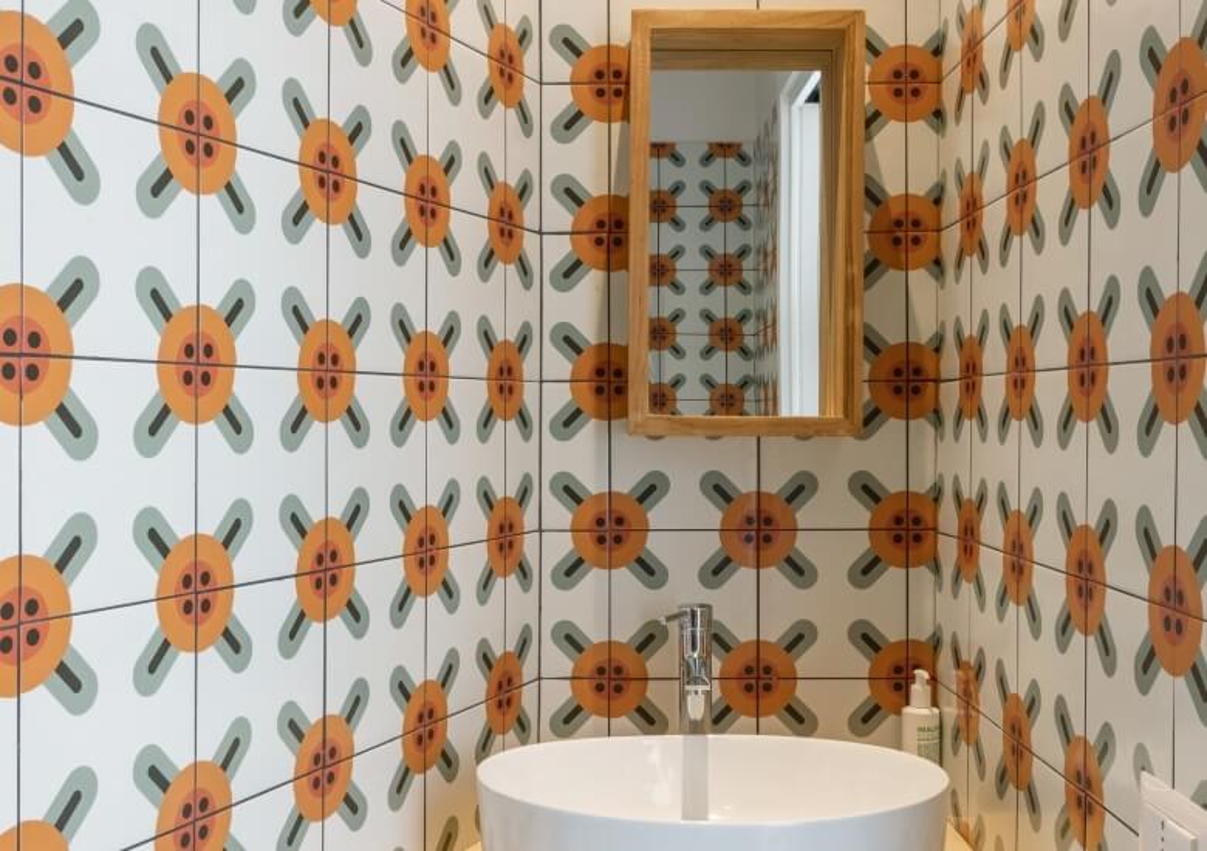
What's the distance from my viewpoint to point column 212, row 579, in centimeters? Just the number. 188.2
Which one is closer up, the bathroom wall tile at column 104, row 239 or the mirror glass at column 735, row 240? bathroom wall tile
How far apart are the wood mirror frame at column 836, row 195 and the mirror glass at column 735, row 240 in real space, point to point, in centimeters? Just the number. 12.8
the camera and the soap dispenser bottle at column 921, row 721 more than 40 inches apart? Yes.
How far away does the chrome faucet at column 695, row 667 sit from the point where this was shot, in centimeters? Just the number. 226.9
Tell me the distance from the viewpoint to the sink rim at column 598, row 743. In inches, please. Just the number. 89.4
